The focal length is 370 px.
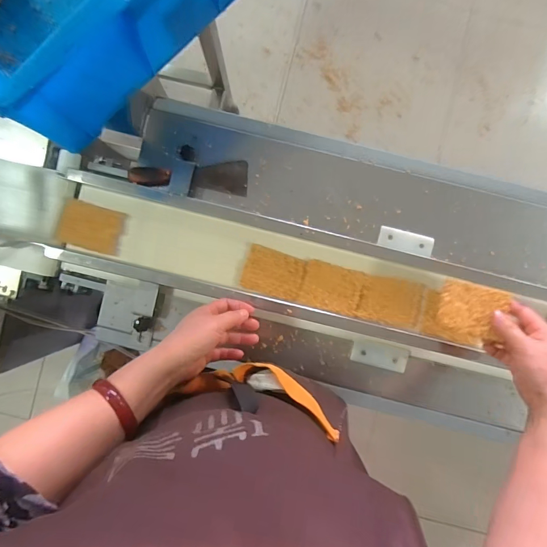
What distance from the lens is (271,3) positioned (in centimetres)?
126.8

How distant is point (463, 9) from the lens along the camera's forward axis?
1.280 metres

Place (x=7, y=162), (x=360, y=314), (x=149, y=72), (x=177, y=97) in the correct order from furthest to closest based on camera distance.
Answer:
(x=177, y=97)
(x=7, y=162)
(x=360, y=314)
(x=149, y=72)

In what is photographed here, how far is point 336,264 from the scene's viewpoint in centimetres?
56.7

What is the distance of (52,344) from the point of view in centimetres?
86.2

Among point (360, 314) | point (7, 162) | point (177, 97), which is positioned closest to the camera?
point (360, 314)

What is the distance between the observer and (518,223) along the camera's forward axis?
1.862 feet

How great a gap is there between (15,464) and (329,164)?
51.5 centimetres

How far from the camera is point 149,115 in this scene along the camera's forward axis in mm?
579

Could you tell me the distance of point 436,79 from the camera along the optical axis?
1.284 metres

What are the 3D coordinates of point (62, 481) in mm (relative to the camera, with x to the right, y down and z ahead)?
(-188, 185, 329)

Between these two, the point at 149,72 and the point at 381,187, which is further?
the point at 381,187

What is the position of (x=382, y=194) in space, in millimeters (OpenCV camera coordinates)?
(167, -121, 570)

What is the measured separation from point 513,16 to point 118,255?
1.525 m

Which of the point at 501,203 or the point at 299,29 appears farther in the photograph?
the point at 299,29

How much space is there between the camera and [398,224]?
1.868 feet

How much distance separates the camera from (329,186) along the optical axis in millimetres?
570

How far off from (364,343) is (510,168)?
1.139m

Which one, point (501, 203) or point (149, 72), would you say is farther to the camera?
point (501, 203)

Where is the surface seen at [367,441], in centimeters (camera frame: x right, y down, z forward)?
(32.1, 57.0, 125.6)

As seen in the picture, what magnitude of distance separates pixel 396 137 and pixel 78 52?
113.9 cm

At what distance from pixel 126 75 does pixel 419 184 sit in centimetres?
43.1

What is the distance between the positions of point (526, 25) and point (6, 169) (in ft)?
5.293
